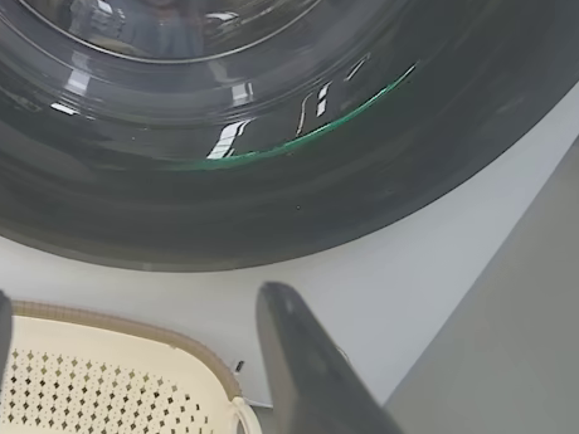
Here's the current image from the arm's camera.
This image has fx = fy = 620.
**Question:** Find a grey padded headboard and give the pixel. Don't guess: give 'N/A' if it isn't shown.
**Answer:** N/A

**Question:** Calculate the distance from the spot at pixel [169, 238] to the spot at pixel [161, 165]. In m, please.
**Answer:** 0.049 m

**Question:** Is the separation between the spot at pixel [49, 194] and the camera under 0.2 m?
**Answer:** No

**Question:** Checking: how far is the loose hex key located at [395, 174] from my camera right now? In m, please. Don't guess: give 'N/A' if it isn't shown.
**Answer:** N/A

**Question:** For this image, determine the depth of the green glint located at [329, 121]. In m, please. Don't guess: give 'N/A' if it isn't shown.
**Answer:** 0.373 m

